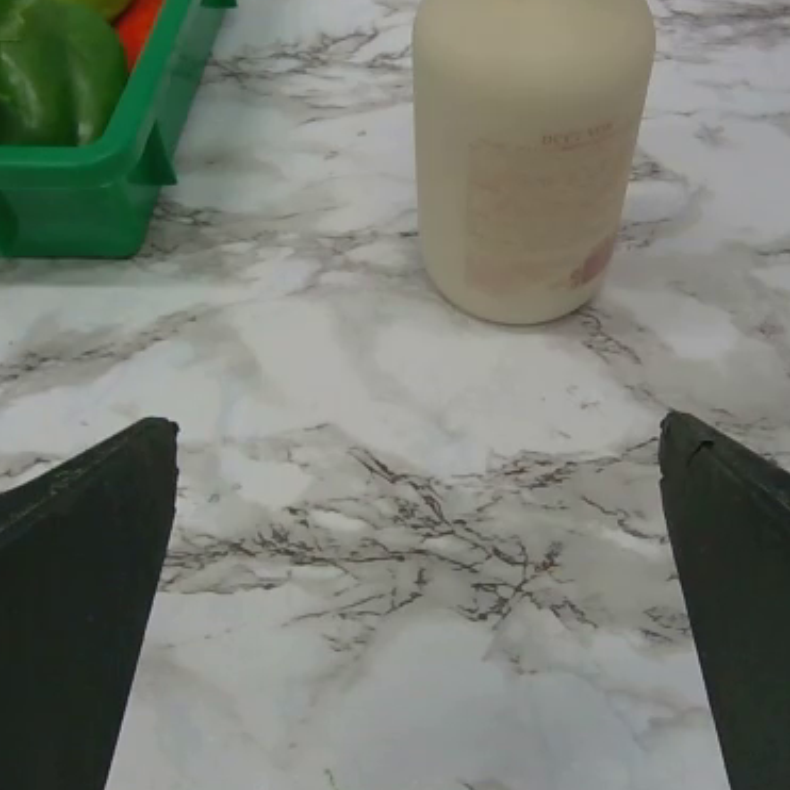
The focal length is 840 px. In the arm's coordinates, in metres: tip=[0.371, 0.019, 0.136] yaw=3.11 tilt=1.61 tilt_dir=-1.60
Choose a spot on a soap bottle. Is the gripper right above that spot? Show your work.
Soap bottle: at (535, 37)
Spot straight below the gripper: (427, 683)
Offset right in the picture ≈ 0.032 m
Offset up in the picture ≈ 0.137 m
Picture right, in the arm's axes = (cos(yaw), sin(yaw)) = (cos(3.11), sin(3.11)) = (-1.000, 0.032)
Picture up, in the arm's axes = (-sin(yaw), cos(yaw)) = (-0.032, -1.000)
Move = offset right * picture right + offset up * picture up = 0.032 * (-1.000, 0.032) + 0.137 * (-0.032, -1.000) = (-0.036, -0.136) m
Target = tip + move = (0.371, 0.019) + (-0.036, -0.136) = (0.335, -0.117) m
Distance to move = sqrt((-0.036)^2 + (-0.136)^2) = 0.141 m
Lined up (within 0.02 m)? 0.141 >= 0.02, so no
